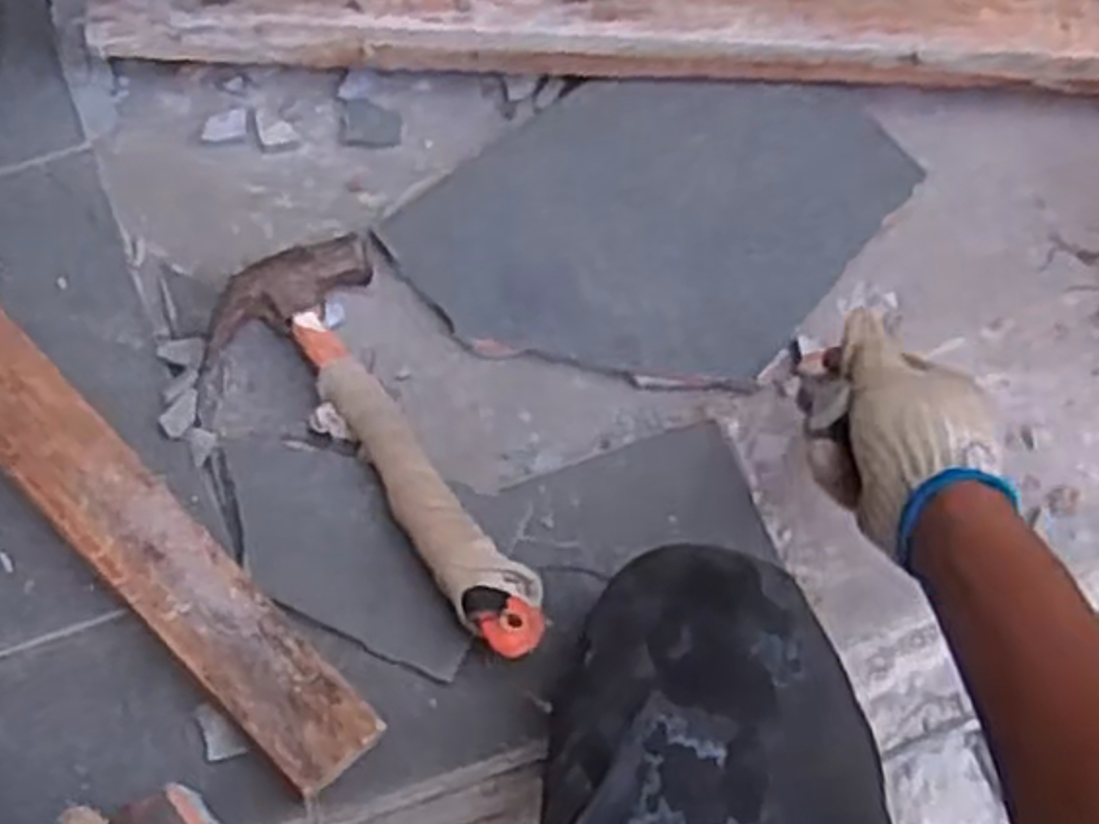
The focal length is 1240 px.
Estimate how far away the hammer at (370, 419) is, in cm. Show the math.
Opposite edges: (290, 247), (505, 659)
True size across the line of sight: about 26.9 cm
Size in pixels = sqrt((505 - 290)^2 + (659 - 247)^2) = 465 px
Depth = focal length * true size / size in pixels = 1240 * 26.9 / 465 = 71.7 cm
